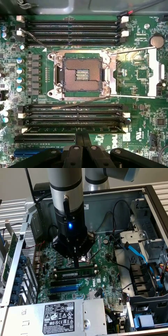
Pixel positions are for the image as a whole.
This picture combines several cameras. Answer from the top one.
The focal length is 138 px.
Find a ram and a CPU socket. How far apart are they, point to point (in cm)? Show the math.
Ram: at (51, 129), depth ≈ 19.2 cm
CPU socket: at (80, 74), depth ≈ 20.7 cm
Offset across the image ≈ 8.8 cm
Depth offset = 20.7 - 19.2 = 1.5 cm
Straight-line distance = √(offset across the image² + depth offset²) = √(8.8² + 1.5²) = 8.9 cm
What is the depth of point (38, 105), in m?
0.20
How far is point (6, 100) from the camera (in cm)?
20.7
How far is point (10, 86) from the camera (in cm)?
20.7
